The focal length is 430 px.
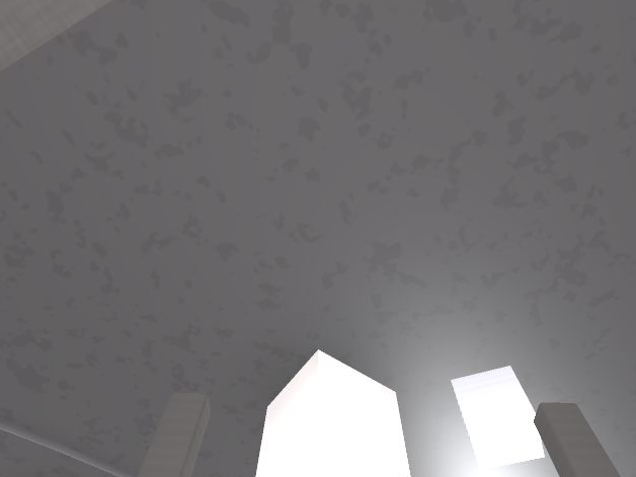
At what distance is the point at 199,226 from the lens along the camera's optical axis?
0.557ft

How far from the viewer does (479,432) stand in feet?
0.584

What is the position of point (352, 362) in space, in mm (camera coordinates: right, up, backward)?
(16, -58, -199)

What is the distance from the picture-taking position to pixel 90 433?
0.741 ft

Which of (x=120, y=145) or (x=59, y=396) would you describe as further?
(x=59, y=396)

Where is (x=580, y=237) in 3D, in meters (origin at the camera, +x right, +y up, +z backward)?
(0.103, 0.000, -0.168)

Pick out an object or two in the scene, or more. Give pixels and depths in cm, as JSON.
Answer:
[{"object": "block", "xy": [332, 428], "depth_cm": 16.2}, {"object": "cube", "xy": [497, 417], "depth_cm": 17.7}]

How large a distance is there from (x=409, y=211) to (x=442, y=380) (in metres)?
0.090

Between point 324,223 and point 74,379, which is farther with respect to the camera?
point 74,379

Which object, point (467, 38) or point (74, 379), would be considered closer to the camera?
point (467, 38)

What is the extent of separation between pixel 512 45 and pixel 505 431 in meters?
0.149

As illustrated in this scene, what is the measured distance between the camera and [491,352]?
19.4 cm

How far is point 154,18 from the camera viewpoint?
13.7 centimetres

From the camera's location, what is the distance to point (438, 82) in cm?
14.4

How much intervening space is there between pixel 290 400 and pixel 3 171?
148mm

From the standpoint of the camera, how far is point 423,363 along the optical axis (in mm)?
198

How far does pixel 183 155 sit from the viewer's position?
0.157 meters

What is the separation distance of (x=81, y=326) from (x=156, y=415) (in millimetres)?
61
